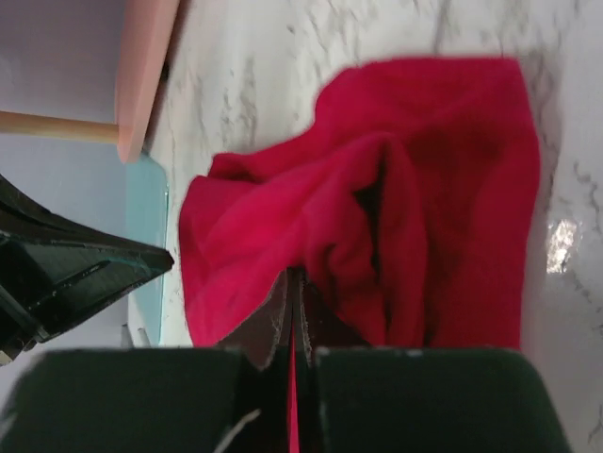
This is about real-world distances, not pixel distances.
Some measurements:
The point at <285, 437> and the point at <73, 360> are 5 cm apart.
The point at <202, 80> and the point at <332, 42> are 19 cm apart.
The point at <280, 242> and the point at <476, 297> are 8 cm apart.
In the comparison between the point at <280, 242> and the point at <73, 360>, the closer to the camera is the point at <73, 360>.
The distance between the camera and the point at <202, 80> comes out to 33 cm.
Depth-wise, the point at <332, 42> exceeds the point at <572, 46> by 8 cm.
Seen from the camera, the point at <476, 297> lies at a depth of 11 cm.
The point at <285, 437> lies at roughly 7 cm from the camera.
